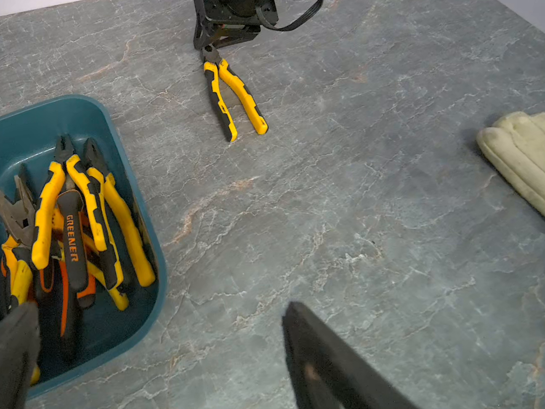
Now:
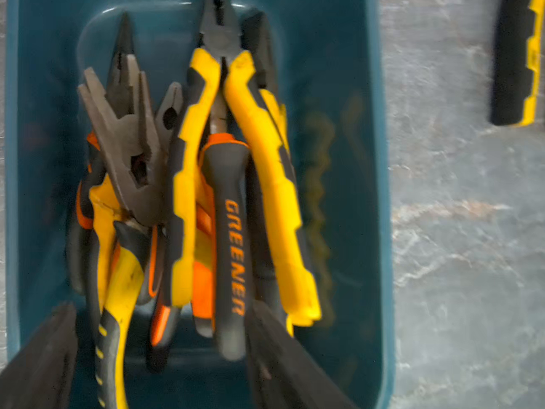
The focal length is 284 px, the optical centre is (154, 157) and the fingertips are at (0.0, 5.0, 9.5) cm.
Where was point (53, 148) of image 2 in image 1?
out of view
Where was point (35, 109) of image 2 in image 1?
out of view
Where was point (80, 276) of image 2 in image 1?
[5, 303]
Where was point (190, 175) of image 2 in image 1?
[44, 210]
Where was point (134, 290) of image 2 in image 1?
[22, 277]
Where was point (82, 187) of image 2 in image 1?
[3, 253]
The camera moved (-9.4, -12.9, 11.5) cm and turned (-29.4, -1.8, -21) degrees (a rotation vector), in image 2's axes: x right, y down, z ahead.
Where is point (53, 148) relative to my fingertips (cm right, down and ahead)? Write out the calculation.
Match in image 1: out of view, so can't triangulate
Estimated depth ≈ 15.4 cm
Right of the camera = (x − centre x) × depth ÷ focal length = (53 − 154) × 15.4 ÷ 284 = -5.5 cm
Down from the camera = (y − centre y) × depth ÷ focal length = (148 − 157) × 15.4 ÷ 284 = -0.5 cm
From the fingertips = (right, down, depth) − fingertips = (-5.5, -0.5, 15.4) − (0.0, 5.0, 9.5) = (-5.5, -5.5, 5.9) cm
Would the fingertips close on that exact spot? no
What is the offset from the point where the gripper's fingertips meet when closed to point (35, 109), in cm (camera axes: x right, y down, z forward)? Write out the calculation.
Match in image 1: out of view, so can't triangulate
Estimated depth ≈ 13.6 cm
Right of the camera ≈ -5.7 cm
Down from the camera ≈ -2.1 cm
From the fingertips = (right, down, depth) − fingertips = (-5.7, -2.1, 13.6) − (0.0, 5.0, 9.5) = (-5.7, -7.1, 4.1) cm
Would the fingertips close on that exact spot? no
